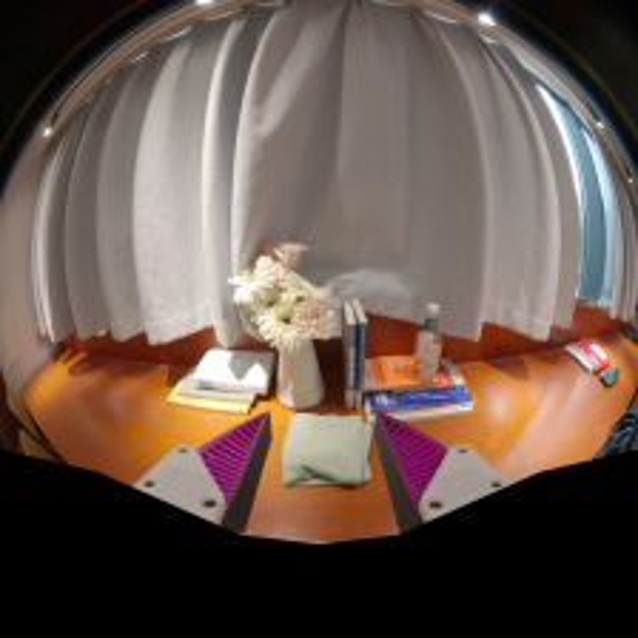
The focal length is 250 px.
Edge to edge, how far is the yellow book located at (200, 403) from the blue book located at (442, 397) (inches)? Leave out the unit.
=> 12
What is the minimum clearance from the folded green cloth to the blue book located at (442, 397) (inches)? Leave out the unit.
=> 2
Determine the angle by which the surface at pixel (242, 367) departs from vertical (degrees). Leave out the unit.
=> 82
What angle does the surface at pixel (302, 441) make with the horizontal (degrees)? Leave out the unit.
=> 2
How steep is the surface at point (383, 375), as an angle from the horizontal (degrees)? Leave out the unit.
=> 2
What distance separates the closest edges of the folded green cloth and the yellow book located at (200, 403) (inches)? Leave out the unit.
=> 5
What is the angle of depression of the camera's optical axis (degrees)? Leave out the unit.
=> 23
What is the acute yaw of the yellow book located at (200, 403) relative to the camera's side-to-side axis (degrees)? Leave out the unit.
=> 4
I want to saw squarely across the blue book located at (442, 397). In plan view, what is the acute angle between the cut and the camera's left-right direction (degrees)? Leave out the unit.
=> 85
